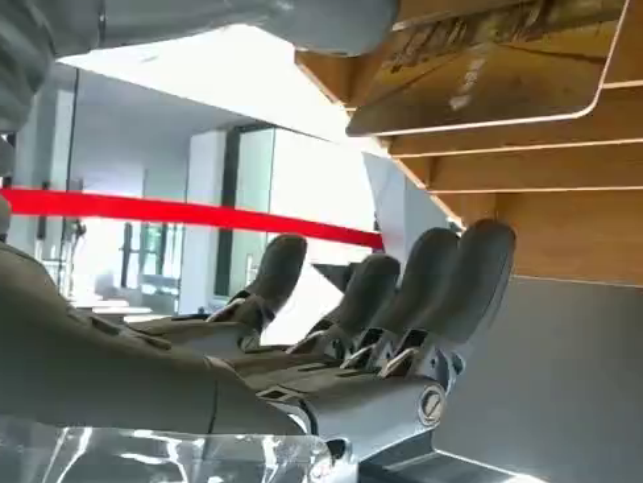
**Question:** How much extra depth does point (617, 463) have over point (510, 147) (cm)?
**Answer:** 8.7 cm

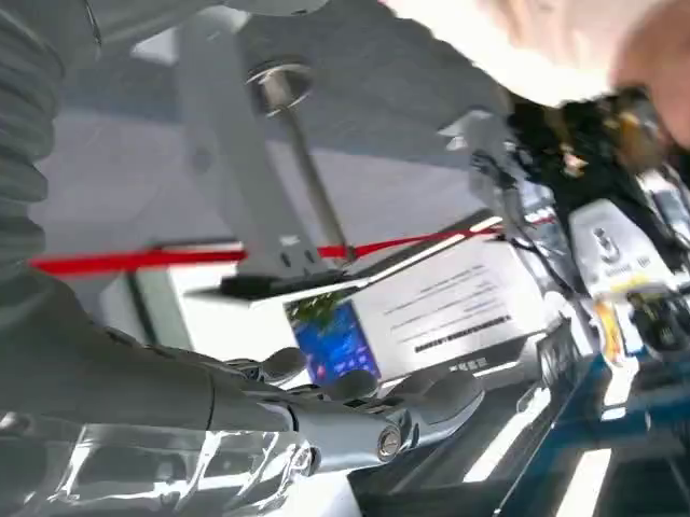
**Question:** How much extra depth does point (502, 273) have over point (643, 222) (cm)?
**Answer:** 538.6 cm

